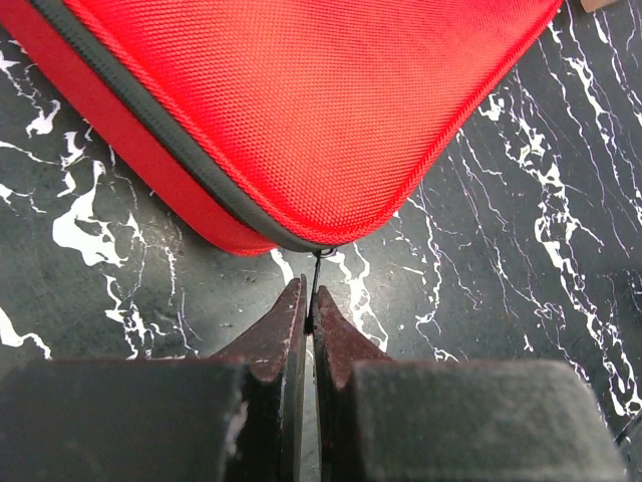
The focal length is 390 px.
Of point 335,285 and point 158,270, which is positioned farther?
point 335,285

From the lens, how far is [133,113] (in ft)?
0.444

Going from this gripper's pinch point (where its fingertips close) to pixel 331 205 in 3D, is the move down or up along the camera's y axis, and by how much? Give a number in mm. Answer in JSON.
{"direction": "up", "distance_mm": 34}

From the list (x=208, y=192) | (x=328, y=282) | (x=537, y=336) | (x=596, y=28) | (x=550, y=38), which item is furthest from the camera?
(x=596, y=28)

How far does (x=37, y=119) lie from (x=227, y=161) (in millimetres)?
139

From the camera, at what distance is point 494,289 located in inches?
12.33

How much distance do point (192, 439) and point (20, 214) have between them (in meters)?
0.222

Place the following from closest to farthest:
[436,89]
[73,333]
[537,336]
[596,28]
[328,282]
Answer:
[436,89] → [73,333] → [328,282] → [537,336] → [596,28]

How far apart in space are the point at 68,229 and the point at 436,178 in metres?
0.246

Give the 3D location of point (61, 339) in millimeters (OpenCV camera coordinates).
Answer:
(-131, 50, 202)

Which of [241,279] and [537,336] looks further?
[537,336]

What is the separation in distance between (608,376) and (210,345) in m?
0.361

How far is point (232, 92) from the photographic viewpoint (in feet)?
0.457

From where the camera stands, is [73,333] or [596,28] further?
[596,28]

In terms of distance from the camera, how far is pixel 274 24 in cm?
15.0

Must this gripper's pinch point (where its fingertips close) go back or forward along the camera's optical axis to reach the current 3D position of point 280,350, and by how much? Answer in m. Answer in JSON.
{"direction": "back", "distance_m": 0.064}

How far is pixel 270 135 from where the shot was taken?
144mm

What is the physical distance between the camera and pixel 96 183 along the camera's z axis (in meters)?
0.213

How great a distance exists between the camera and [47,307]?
0.658 feet

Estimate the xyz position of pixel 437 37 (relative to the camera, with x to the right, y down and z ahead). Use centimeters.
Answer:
(5.8, -9.7, 18.3)

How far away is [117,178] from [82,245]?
0.134 feet

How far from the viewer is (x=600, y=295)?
0.362 metres

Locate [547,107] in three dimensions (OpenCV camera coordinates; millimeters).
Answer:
(211, -123, 353)

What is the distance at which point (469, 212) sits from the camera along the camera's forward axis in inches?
12.19

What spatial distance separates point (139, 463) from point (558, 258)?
0.389 metres

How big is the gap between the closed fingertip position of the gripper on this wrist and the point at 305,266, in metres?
0.106

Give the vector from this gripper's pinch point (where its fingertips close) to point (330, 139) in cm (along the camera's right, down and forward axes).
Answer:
(0.8, -6.0, 0.4)
